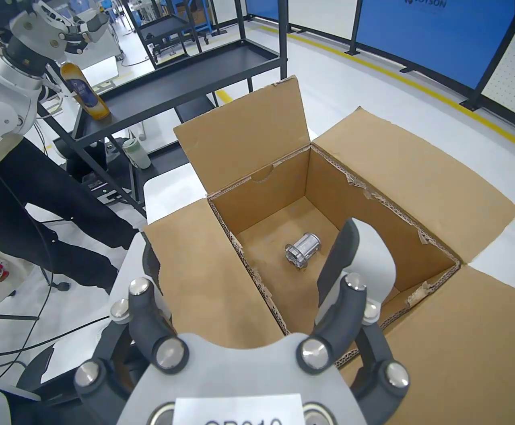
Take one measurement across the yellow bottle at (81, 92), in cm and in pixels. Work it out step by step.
True size ≈ 6.3 cm
Endpoints: (74, 98), (90, 86)
Apparent size = √((90 − 74)² + (98 − 86)²) = 20 px
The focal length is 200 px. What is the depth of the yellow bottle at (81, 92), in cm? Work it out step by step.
Depth = focal length × true size / apparent size = 200 × 6.3 / 20 = 63.0 cm
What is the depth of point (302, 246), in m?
0.384
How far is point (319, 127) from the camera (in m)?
1.540
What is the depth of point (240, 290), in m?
0.247
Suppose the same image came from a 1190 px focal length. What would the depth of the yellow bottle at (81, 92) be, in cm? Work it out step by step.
Depth = focal length × true size / apparent size = 1190 × 6.3 / 20 = 374.9 cm
